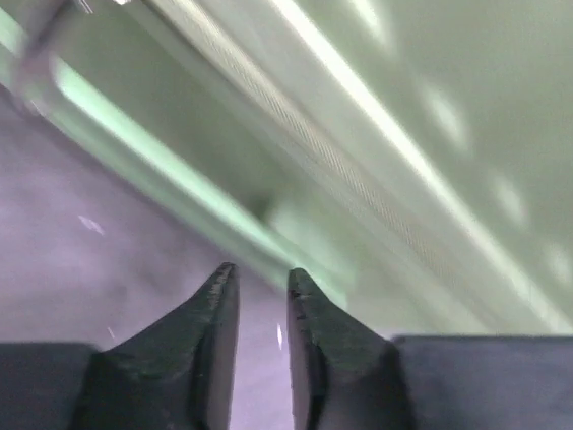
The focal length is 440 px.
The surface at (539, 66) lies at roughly 8 cm from the camera.
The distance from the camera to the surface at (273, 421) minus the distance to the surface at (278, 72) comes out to 15 cm.
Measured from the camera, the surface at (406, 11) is 9 cm away.
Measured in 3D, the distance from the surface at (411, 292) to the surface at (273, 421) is 14 cm.
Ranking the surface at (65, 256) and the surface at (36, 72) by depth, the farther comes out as the surface at (65, 256).
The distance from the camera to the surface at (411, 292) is 16 cm.
